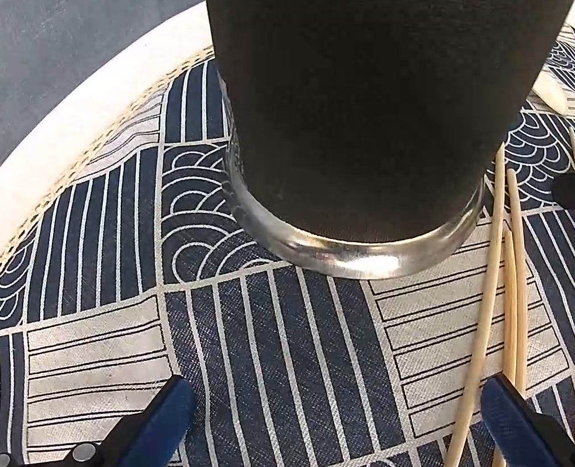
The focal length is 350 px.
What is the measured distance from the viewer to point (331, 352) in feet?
0.360

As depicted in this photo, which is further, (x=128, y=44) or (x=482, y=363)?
(x=128, y=44)

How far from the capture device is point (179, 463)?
92mm

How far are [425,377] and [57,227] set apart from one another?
0.569ft

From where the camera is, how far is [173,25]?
240 mm

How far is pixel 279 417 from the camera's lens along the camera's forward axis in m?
0.099

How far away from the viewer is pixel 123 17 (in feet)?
0.662

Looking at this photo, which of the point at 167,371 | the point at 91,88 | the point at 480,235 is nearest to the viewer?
the point at 167,371

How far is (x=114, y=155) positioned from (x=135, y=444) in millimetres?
142

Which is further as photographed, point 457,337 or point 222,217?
point 222,217

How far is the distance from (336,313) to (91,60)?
240 millimetres

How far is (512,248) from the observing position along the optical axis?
12.5 cm

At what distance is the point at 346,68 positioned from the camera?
0.064 meters

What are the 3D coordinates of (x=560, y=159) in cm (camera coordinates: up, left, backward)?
(5.1, -15.7, -15.6)

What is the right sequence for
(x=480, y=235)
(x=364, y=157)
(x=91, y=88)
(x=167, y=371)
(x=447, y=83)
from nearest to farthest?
(x=447, y=83), (x=364, y=157), (x=167, y=371), (x=480, y=235), (x=91, y=88)

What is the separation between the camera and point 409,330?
11.2 cm

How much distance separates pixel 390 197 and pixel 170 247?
8.6 cm

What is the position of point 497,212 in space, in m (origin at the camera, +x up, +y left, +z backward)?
(0.012, -0.092, -0.134)

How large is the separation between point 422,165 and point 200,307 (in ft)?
0.286

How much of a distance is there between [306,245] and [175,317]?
5.4 centimetres

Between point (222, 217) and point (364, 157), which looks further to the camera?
point (222, 217)

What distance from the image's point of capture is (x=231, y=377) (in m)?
0.107

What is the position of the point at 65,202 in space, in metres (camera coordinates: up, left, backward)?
(0.020, 0.114, -0.151)
